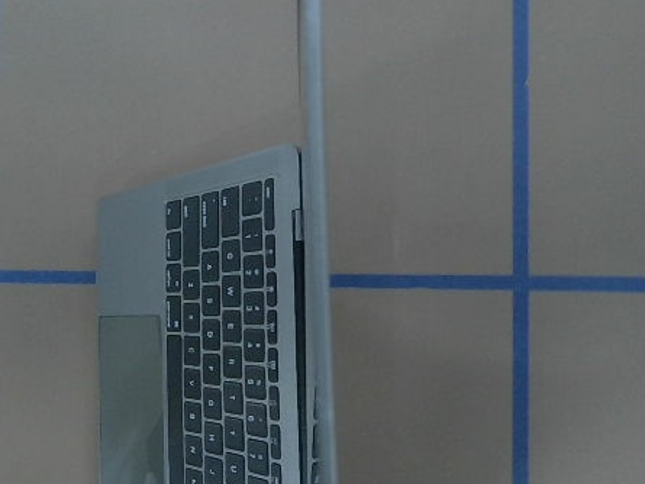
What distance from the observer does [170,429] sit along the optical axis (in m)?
0.40

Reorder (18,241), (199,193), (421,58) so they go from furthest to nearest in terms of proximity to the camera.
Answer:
1. (18,241)
2. (421,58)
3. (199,193)

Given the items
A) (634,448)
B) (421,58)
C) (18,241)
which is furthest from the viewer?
(18,241)

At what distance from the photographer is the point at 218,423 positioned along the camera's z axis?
0.36 meters

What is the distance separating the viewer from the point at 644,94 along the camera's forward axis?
1.465 ft

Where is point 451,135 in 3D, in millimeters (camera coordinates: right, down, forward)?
(86, -72, 465)

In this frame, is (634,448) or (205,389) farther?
(634,448)

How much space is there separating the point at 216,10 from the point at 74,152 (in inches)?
5.97

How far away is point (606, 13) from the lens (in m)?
0.45

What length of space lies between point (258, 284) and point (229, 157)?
6.70 inches

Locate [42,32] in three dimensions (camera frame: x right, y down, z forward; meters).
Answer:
(-0.219, -0.164, 0.522)

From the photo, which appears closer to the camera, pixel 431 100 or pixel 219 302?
pixel 219 302

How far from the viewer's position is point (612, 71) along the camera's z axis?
0.45 m

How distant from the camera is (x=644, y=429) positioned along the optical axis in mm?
428

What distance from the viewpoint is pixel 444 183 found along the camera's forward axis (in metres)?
0.46

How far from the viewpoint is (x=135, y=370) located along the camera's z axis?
43.6 cm

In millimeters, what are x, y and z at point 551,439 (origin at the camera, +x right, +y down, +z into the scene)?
(146, 127, 434)

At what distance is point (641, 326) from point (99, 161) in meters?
0.39

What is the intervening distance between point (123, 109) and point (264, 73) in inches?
4.38

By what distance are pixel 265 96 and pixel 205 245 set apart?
150 millimetres

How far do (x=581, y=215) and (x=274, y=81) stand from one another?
228 millimetres

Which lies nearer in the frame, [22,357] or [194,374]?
[194,374]

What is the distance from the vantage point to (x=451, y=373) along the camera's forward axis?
17.67 inches
